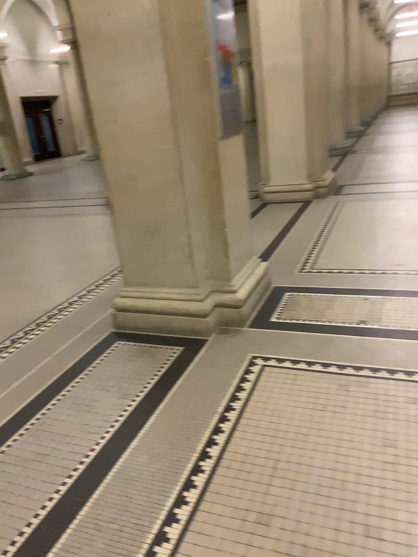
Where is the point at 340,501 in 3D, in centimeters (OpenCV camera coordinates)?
(46, 78, 162)

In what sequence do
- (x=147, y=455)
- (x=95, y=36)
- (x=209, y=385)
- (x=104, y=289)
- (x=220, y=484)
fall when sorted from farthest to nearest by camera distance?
(x=104, y=289)
(x=95, y=36)
(x=209, y=385)
(x=147, y=455)
(x=220, y=484)

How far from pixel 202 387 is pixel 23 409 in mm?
920

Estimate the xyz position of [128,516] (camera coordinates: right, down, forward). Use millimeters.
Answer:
(-288, 849, 1658)

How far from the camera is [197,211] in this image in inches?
113

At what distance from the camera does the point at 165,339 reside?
2.93 m

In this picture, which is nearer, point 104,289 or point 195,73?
point 195,73

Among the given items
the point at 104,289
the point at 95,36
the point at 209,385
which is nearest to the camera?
the point at 209,385

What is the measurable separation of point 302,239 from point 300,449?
9.78ft

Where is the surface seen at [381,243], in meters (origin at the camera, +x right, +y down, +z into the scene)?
(1.58, -0.32, 4.24)

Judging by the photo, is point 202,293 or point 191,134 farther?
point 202,293

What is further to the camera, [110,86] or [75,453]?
[110,86]

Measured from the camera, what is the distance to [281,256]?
13.7 ft

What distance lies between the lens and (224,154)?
9.47ft

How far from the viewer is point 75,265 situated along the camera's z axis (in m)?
4.64

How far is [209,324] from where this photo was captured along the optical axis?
2.93 meters

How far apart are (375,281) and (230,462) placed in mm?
2068

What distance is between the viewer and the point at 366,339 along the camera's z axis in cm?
265

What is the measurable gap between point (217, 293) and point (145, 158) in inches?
37.4

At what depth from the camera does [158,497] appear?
1.72 m

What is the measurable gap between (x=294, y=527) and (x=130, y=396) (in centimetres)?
110

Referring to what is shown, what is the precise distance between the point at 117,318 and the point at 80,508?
1517mm

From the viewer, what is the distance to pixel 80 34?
8.52ft
